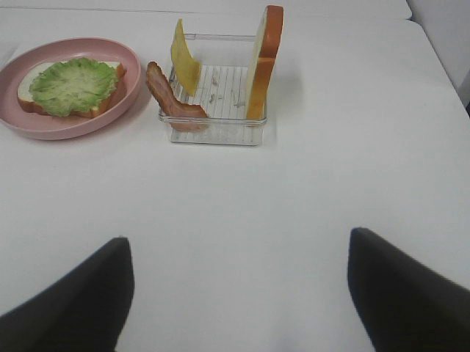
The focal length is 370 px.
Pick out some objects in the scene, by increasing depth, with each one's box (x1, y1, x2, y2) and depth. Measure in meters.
bread slice: [245, 5, 283, 120], 0.409 m
bacon strip: [146, 62, 208, 132], 0.438 m
pink plate: [0, 38, 142, 140], 0.491 m
bread slice: [17, 62, 125, 119], 0.500 m
green lettuce leaf: [29, 57, 118, 117], 0.509 m
yellow cheese slice: [171, 19, 200, 96], 0.535 m

